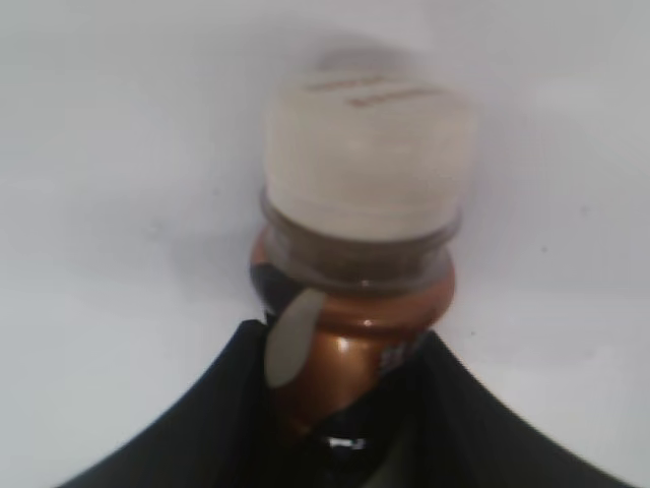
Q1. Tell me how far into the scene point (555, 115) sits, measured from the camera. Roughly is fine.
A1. Approximately 10 cm.

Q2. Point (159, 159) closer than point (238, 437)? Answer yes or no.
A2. No.

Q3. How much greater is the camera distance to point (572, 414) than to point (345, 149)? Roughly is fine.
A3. Approximately 5 cm.

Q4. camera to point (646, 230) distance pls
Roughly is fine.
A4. Approximately 11 cm.

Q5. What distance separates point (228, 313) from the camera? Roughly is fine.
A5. Approximately 14 cm.

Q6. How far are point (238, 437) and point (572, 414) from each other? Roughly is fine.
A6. Approximately 11 cm.

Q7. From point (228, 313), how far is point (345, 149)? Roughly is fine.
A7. Approximately 7 cm.

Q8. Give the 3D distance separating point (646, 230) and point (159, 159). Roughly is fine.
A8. Approximately 11 cm.

